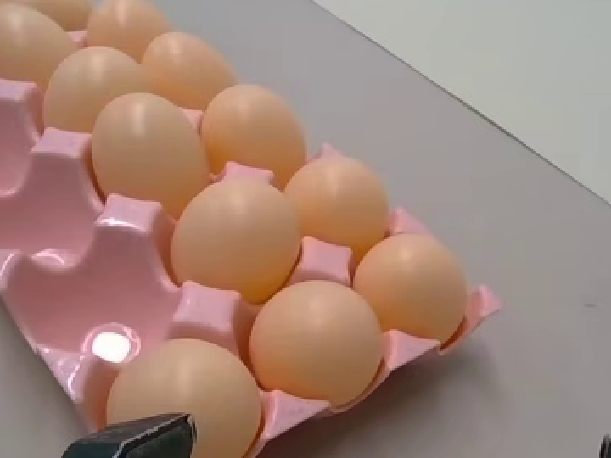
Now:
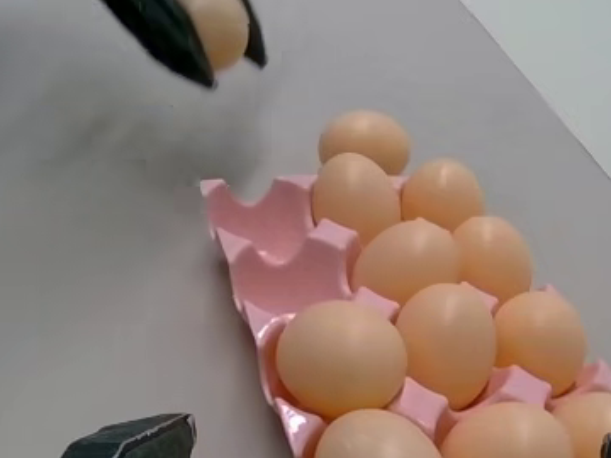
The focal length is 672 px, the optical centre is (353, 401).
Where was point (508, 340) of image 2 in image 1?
[221, 145]
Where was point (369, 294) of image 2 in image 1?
[60, 137]
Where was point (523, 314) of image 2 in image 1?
[229, 116]
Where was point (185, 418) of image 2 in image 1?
on the gripper
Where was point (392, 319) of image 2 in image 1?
[92, 154]
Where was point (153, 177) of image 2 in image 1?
out of view
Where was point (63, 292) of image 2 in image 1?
out of view
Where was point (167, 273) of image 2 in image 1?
out of view
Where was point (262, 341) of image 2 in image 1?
out of view
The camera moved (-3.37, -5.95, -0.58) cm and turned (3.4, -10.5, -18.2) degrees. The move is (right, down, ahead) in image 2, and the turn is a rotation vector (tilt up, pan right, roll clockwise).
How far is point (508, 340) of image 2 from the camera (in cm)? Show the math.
In image 1: (221, 145)
Lens distortion: small
Without the rotation = (221, 145) rotated by (-3.4, 10.5, 18.2) degrees = (423, 183)
Parallax in y = 183 - 340 = -157 px
Pixels from centre = 183 - 401 = -218 px
Depth = (focal length · move down - pixels from centre · move ahead) / parallax = (672 · (-5.95) - (-218) · (-0.58)) / (-157) = (-3998.4 - 126.44) / (-157) = -4124.84 / (-157) = 26.3 cm
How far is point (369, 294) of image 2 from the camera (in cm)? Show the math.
In image 1: (60, 137)
Lens distortion: small
Without the rotation = (60, 137) rotated by (-3.4, 10.5, 18.2) degrees = (282, 139)
Parallax in y = 139 - 294 = -155 px
Pixels from centre = 139 - 401 = -262 px
Depth = (focal length · move down - pixels from centre · move ahead) / parallax = (672 · (-5.95) - (-262) · (-0.58)) / (-155) = (-3998.4 - 151.96) / (-155) = -4150.36 / (-155) = 26.8 cm
